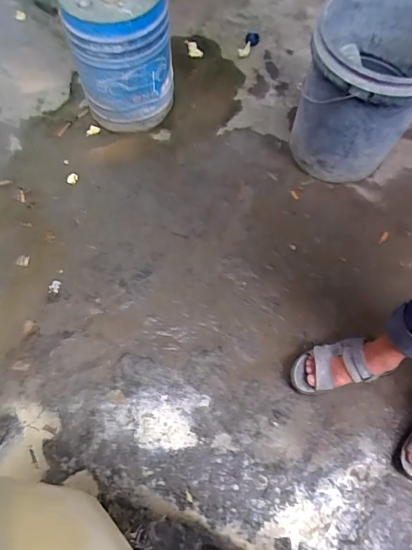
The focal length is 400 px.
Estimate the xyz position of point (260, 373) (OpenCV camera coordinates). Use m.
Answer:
(0.131, 0.239, 0.956)

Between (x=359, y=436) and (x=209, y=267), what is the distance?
54.4 centimetres

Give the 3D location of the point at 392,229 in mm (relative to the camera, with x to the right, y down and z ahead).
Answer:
(516, -124, 1137)

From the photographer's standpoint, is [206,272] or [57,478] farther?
[206,272]

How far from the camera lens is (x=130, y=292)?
1030 millimetres

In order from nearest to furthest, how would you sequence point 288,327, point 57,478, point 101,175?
point 57,478 < point 288,327 < point 101,175

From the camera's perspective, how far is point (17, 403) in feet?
3.02

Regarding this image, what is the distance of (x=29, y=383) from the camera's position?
939mm

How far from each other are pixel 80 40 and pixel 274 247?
69.6 cm

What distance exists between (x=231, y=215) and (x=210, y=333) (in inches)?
13.88

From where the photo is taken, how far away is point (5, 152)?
1191 millimetres

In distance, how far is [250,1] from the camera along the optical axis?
4.868 ft

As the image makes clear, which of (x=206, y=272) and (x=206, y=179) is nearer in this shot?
(x=206, y=272)

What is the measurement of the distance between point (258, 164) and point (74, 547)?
110.7 cm

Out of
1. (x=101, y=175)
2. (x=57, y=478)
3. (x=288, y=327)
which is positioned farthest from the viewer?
(x=101, y=175)

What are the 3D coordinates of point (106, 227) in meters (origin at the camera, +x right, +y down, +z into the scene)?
(-0.276, -0.131, 1.094)

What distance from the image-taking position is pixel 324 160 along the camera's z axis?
3.701 ft

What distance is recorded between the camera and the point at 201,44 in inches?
53.20

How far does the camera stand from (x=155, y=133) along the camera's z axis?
1.23 m

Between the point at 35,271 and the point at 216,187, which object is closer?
the point at 35,271

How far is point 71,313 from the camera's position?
1.00m

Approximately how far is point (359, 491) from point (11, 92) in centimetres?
147.7

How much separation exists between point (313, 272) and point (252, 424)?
0.42 m
